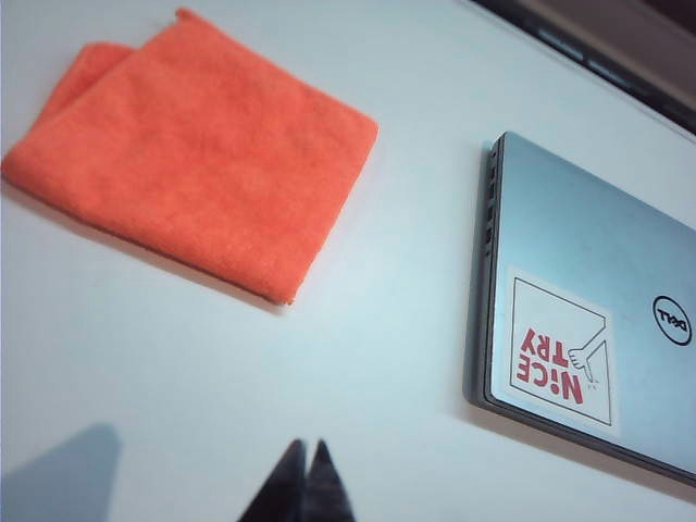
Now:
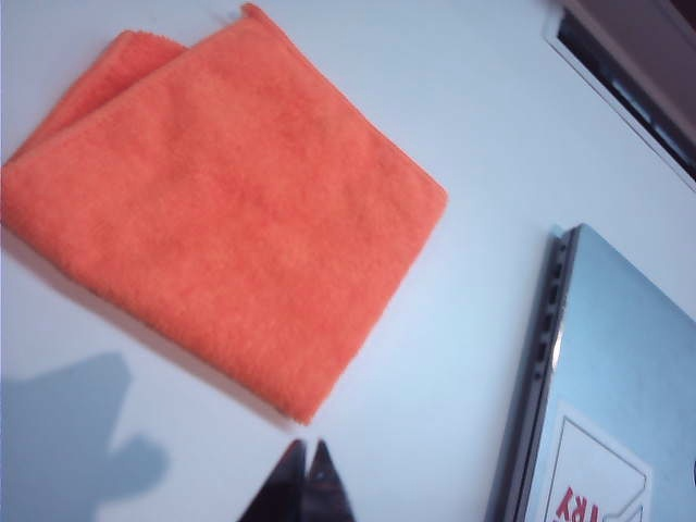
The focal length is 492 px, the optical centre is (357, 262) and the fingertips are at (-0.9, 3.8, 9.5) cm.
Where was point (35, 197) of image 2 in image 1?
[42, 163]
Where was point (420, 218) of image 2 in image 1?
[356, 143]
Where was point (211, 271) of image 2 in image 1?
[188, 200]
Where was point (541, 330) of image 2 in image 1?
[486, 219]
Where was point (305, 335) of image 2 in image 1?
[273, 237]
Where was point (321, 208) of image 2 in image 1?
[269, 146]
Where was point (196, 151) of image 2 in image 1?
[158, 118]
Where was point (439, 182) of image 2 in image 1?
[368, 114]
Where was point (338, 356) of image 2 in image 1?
[305, 249]
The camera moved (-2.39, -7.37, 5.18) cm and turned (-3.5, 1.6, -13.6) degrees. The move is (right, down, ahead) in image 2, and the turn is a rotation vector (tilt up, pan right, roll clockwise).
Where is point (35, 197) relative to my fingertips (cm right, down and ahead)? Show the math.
Match in image 1: (42, 163)
Lens distortion: small
With the camera's turn undone = (42, 163) rotated by (3.5, -1.6, 13.6) degrees = (53, 53)
Parallax in y = 53 - 197 = -144 px
Pixels from centre = 53 - 262 = -209 px
Depth = (focal length × move down - pixels from centre × move ahead) / parallax = (492 × (-7.37) - (-209) × 5.18) / (-144) = (-3626.04 - (-1082.62)) / (-144) = -2543.42 / (-144) = 17.7 cm
Right of the camera = (x - centre x) × depth / focal length = (35 - 357) × 17.7 / 492 = -11.6 cm
Down from the camera = (y - centre y) × depth / focal length = (197 - 262) × 17.7 / 492 = -2.3 cm
Offset = (right, down, depth) - fingertips = (-11.6, -2.3, 17.7) - (-0.9, 3.8, 9.5) = (-10.7, -6.1, 8.2) cm
Between the fingers? no
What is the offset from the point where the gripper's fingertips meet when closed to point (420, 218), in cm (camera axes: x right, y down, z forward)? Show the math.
Match in image 1: (356, 143)
Lens distortion: small
With the camera's turn undone = (356, 143) rotated by (3.5, -1.6, 13.6) degrees = (374, 113)
Parallax in y = 113 - 218 = -105 px
Pixels from centre = 113 - 262 = -149 px
Depth = (focal length × move down - pixels from centre × move ahead) / parallax = (492 × (-7.37) - (-149) × 5.18) / (-105) = (-3626.04 - (-771.82)) / (-105) = -2854.22 / (-105) = 27.2 cm
Right of the camera = (x - centre x) × depth / focal length = (420 - 357) × 27.2 / 492 = 3.5 cm
Down from the camera = (y - centre y) × depth / focal length = (218 - 262) × 27.2 / 492 = -2.4 cm
Offset = (right, down, depth) - fingertips = (3.5, -2.4, 27.2) - (-0.9, 3.8, 9.5) = (4.4, -6.2, 17.7) cm
Between the fingers? no
